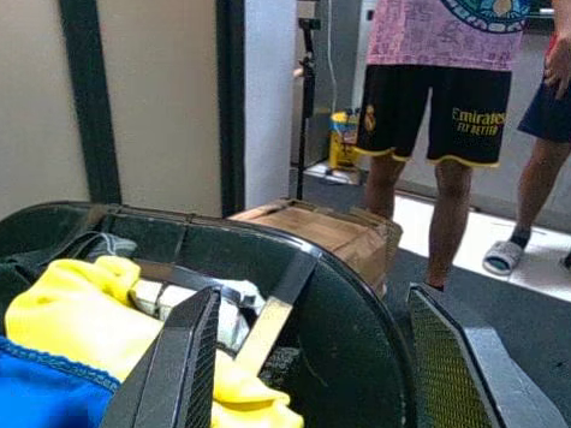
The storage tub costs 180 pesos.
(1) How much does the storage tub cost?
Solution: The storage tub costs 180 pesos.
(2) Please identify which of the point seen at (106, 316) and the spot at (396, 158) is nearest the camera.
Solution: the point seen at (106, 316)
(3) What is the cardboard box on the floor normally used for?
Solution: Packing, storing or shipping things
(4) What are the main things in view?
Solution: Black tub, cloths, cardboard box, people's legs, gripper jaws
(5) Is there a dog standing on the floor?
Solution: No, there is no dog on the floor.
